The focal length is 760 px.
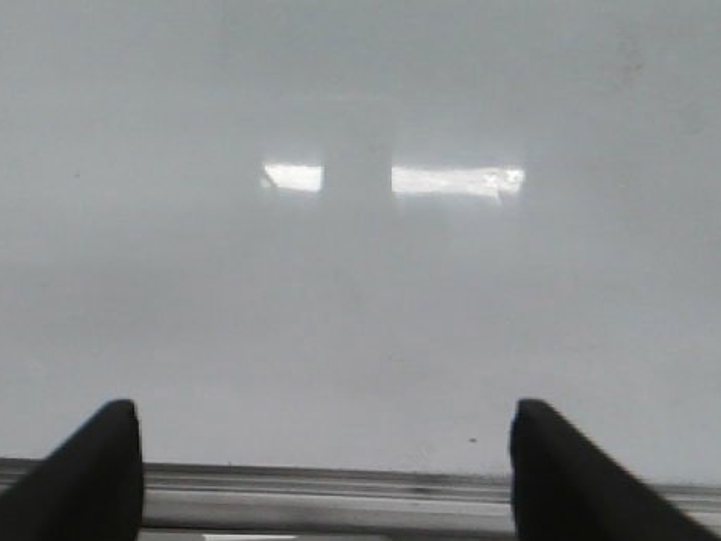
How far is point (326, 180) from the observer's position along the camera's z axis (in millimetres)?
228

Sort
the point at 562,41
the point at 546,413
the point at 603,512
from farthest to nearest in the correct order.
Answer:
1. the point at 562,41
2. the point at 546,413
3. the point at 603,512

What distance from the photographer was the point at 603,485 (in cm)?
8.9

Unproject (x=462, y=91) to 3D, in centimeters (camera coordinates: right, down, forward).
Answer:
(3.0, -5.3, 22.3)

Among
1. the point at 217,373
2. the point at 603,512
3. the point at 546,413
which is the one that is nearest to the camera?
the point at 603,512

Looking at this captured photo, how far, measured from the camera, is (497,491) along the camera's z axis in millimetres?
246

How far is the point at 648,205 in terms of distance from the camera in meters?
0.23

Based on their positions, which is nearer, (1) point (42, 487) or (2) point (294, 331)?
(1) point (42, 487)

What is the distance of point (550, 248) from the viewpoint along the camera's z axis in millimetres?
232

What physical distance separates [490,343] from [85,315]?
126 mm

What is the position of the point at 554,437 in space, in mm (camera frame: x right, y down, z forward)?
(25, 21, 101)

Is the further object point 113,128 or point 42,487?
point 113,128

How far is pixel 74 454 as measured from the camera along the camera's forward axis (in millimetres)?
93

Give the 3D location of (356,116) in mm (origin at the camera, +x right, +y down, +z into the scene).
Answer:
(-1, -46, 225)

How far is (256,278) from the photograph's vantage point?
0.23 meters

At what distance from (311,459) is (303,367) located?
0.100 feet

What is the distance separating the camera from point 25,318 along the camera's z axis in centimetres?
23.7

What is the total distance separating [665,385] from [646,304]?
0.03 m

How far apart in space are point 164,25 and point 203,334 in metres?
0.09

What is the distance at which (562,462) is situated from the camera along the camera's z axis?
94 millimetres

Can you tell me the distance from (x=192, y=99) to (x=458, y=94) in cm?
7.8

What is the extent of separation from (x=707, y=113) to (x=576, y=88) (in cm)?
3.8
